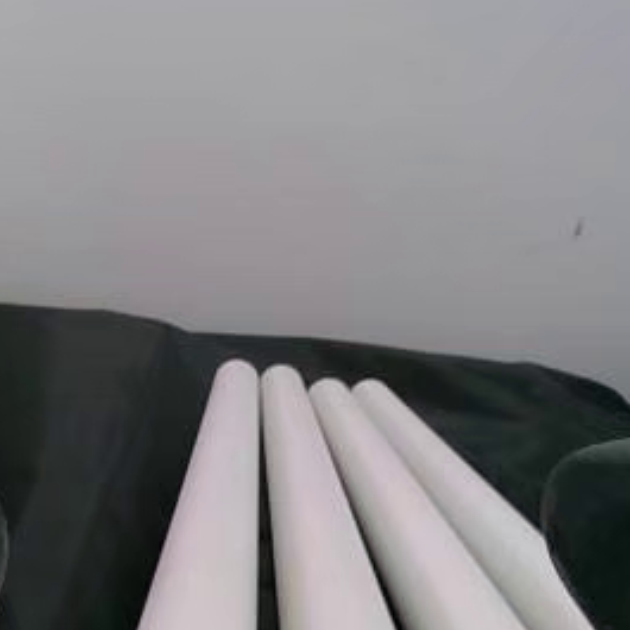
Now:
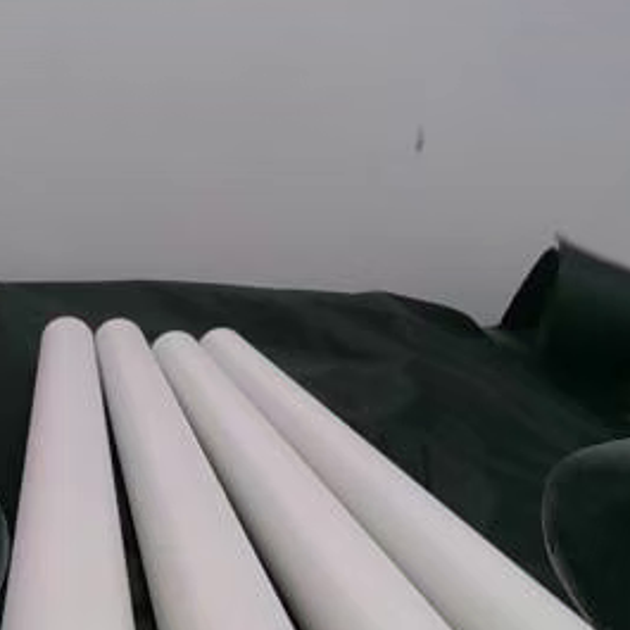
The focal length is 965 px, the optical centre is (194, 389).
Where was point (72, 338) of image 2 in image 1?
[239, 378]
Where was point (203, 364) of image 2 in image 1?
[350, 408]
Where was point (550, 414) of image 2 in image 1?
out of view
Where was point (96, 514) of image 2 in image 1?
[235, 495]
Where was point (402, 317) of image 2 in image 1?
[546, 385]
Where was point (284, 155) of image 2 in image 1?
[446, 234]
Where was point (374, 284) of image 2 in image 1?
[526, 355]
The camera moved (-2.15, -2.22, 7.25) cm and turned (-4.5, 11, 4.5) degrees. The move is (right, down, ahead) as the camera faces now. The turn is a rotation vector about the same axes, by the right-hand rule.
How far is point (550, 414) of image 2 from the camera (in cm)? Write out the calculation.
In image 1: out of view, so can't triangulate
Estimated depth ≈ 46.6 cm
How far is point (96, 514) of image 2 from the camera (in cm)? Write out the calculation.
In image 1: (235, 495)
Lens distortion: small
Without the rotation = (235, 495) rotated by (4.5, -11, -4.5) degrees = (54, 423)
Shift in y = 423 - 514 = -91 px
Pixels from centre = 423 - 389 = 34 px
Depth = (focal length × move down - pixels from centre × move ahead) / shift = (965 × (-2.22) - 34 × 7.25) / (-91) = (-2142.3 - 246.5) / (-91) = -2388.8 / (-91) = 26.3 cm
